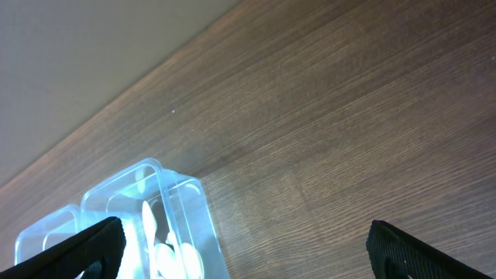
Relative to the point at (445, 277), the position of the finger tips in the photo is higher.
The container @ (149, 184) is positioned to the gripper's left.
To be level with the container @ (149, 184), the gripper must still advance 0.231 m.
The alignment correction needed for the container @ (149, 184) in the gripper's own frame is 0.142 m left and 0.141 m down.
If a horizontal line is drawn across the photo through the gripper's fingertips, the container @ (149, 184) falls above it.
